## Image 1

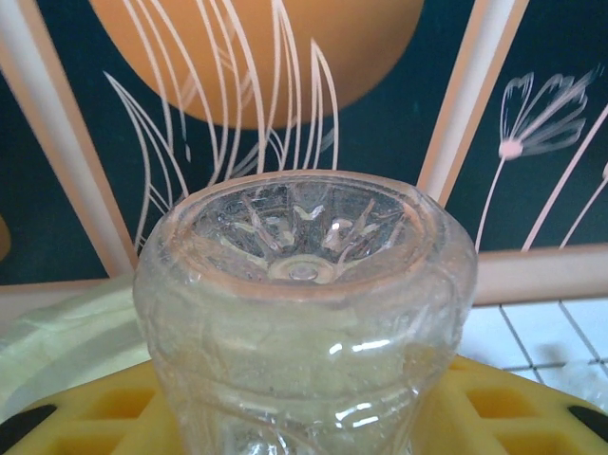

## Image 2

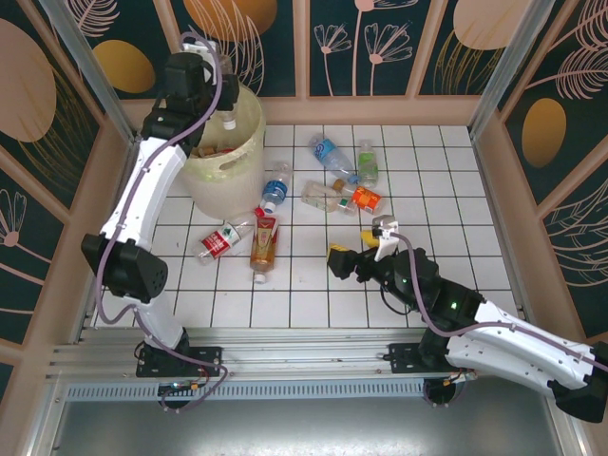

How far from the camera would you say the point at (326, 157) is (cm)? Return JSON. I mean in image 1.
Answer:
{"estimate_cm": 36.0}
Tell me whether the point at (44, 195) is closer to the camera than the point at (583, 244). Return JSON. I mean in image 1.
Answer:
{"estimate": true}
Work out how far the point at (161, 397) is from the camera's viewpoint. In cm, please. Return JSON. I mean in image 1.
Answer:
{"estimate_cm": 6.7}
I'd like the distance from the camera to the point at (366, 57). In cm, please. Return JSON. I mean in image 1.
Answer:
{"estimate_cm": 29.7}
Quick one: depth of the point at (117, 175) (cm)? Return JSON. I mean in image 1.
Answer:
{"estimate_cm": 34.5}
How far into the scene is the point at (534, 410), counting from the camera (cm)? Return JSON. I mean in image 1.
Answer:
{"estimate_cm": 6.3}
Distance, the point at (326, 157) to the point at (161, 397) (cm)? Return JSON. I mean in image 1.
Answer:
{"estimate_cm": 31.3}
